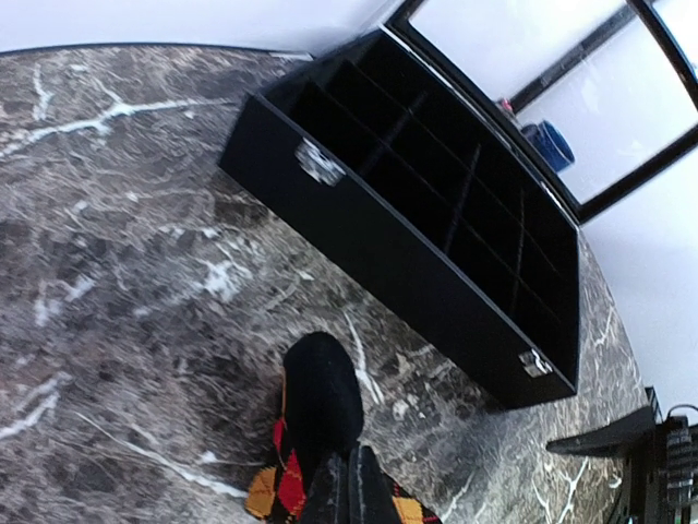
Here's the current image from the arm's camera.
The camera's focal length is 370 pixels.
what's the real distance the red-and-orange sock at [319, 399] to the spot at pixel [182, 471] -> About 137 millimetres, straight-line.
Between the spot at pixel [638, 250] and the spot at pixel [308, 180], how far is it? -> My estimate is 740 millimetres.
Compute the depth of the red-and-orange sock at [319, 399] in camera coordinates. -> Close to 99 millimetres.
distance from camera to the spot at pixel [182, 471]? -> Around 175 millimetres.
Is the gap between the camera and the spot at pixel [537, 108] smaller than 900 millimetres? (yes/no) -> Yes
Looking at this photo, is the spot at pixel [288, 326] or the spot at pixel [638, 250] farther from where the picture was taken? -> The spot at pixel [638, 250] is deeper.
